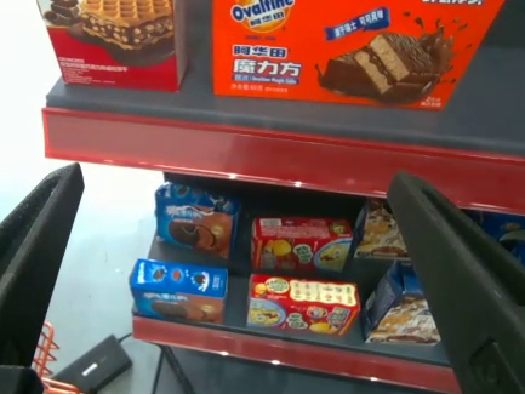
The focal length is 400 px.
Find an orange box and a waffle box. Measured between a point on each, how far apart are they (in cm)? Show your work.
Orange box: at (351, 41), depth ≈ 26.3 cm
Waffle box: at (113, 21), depth ≈ 27.9 cm
Offset in the image plane ≈ 16.3 cm
Depth offset = 27.9 - 26.3 = 1.6 cm
Distance = √(offset in the image plane² + depth offset²) = √(16.3² + 1.6²) = 16.4 cm
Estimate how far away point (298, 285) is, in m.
0.568
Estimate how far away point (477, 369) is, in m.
0.086
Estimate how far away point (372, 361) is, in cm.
59.4
